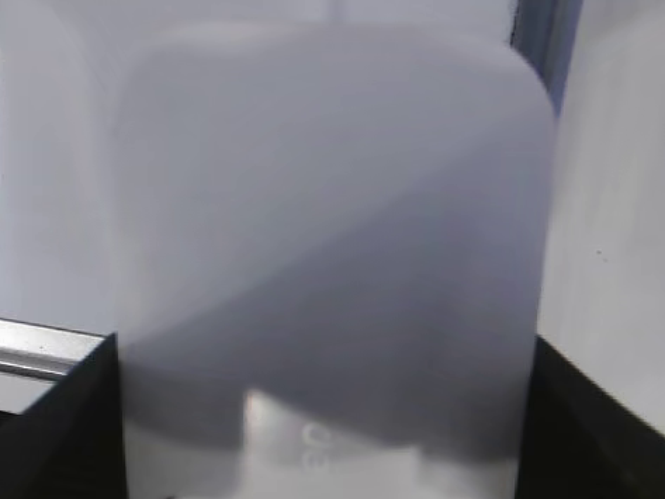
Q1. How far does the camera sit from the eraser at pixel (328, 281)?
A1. 10 centimetres from the camera.

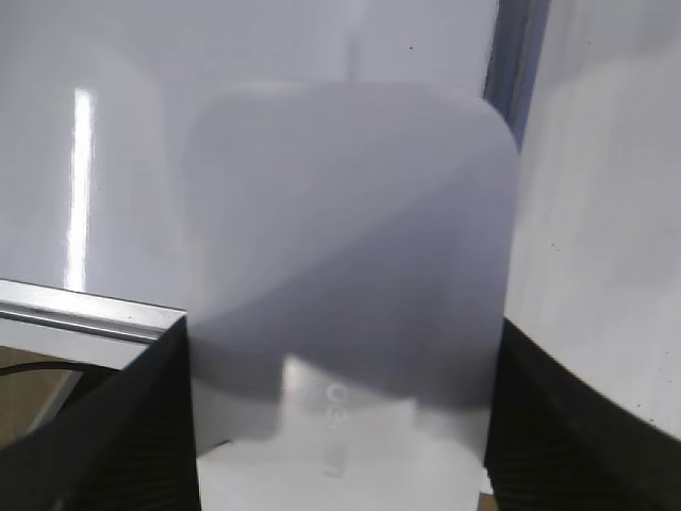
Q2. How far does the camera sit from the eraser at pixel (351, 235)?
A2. 10 centimetres from the camera.

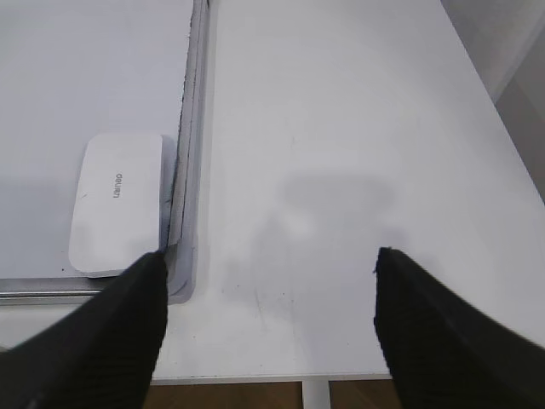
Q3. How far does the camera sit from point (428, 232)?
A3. 36 centimetres from the camera.

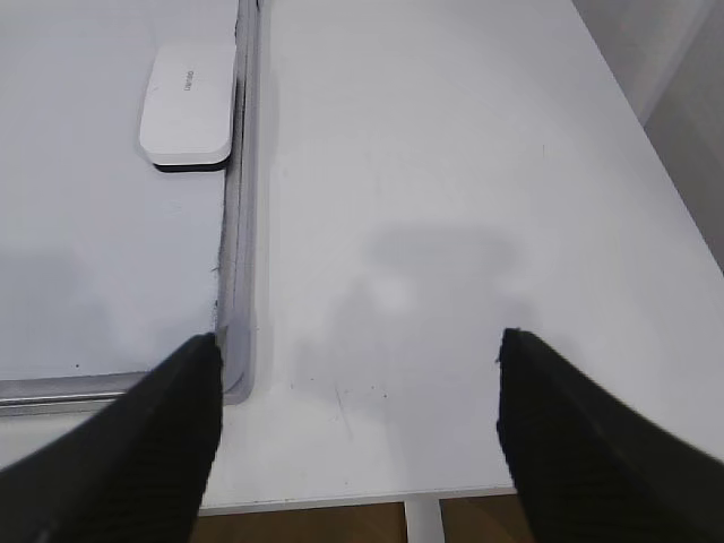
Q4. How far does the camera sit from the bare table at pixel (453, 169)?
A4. 43 centimetres from the camera.

